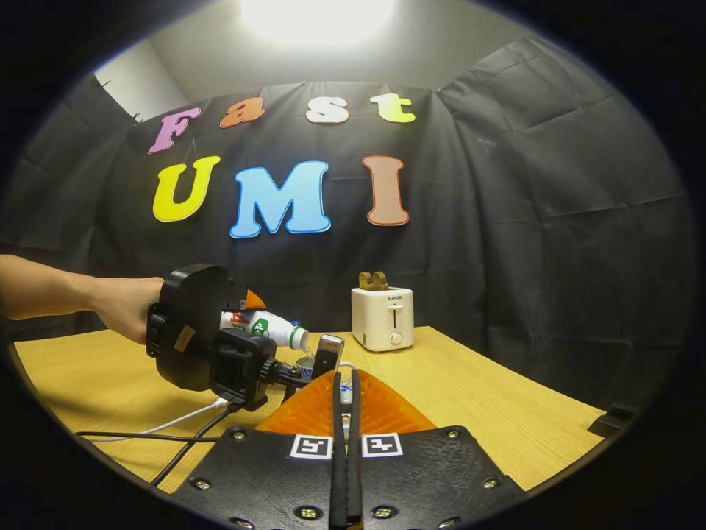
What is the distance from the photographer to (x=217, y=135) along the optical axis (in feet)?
2.614

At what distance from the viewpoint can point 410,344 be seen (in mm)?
528

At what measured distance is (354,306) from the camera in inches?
25.79

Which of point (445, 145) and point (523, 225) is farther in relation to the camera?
point (445, 145)

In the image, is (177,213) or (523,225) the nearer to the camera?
(523,225)

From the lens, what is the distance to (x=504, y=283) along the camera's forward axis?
596 millimetres

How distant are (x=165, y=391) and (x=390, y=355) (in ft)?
1.547

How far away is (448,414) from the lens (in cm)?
21.7

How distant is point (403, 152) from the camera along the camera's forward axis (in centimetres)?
83.8

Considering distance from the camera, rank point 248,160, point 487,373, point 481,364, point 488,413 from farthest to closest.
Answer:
point 248,160 → point 481,364 → point 487,373 → point 488,413

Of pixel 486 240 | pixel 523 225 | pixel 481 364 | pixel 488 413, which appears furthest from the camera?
pixel 486 240

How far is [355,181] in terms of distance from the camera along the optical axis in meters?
0.806

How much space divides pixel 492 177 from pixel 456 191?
0.160 metres

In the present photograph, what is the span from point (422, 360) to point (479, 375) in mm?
141

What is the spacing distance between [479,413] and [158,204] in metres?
1.176

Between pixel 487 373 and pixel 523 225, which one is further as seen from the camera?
pixel 523 225

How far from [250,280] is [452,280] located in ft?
2.262

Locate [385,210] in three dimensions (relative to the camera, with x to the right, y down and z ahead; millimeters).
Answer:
(118, -218, 808)

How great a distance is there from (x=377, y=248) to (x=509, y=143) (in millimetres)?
682

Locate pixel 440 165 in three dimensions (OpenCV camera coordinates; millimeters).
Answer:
(355, -447, 812)

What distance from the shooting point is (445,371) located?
36.3 cm

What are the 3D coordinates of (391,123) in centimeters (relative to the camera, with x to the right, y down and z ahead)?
(18.4, -72.0, 86.1)

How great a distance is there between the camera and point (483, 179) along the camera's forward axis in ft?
2.275
